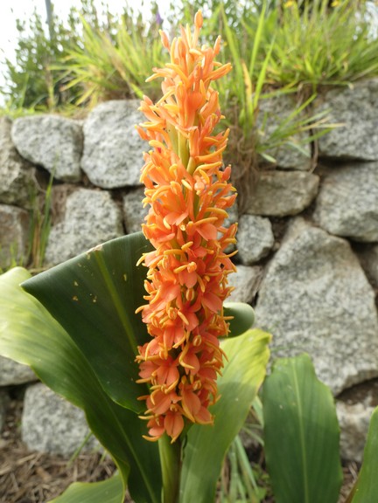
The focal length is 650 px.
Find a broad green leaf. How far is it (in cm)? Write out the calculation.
Pixel: (101, 311)
Edges: (87, 251), (124, 405)
Size in the image = sqrt((124 - 87)**2 + (405 - 251)**2) = 158 px
Actual size ~ 13.2 cm
Distance from the camera = focal length * actual size / size in the image = 650 * 13.2 / 158 = 54.3 cm
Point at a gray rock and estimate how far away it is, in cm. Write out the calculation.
Pixel: (113, 145)
Edges: (111, 188), (115, 100)
Size in the image = sqrt((115 - 111)**2 + (188 - 100)**2) = 88 px
Actual size ~ 15.0 cm
Distance from the camera = focal length * actual size / size in the image = 650 * 15.0 / 88 = 110.8 cm
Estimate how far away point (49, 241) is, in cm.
111.9
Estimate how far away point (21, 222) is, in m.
1.122
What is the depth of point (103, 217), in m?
1.099
